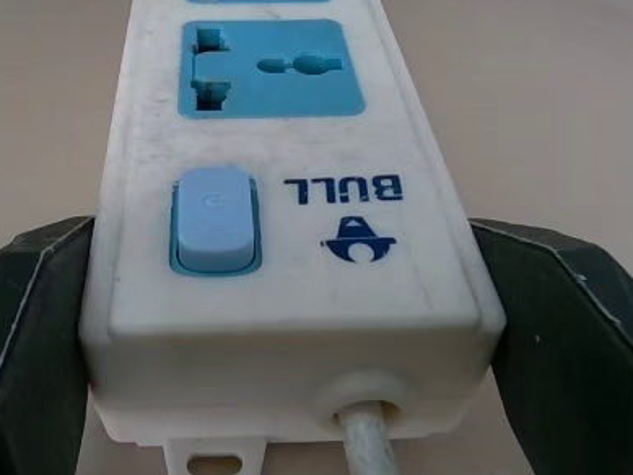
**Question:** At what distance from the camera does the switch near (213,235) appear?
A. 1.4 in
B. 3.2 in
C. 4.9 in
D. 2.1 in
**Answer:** B. 3.2 in

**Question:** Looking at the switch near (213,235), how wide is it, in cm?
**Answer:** 1.0 cm.

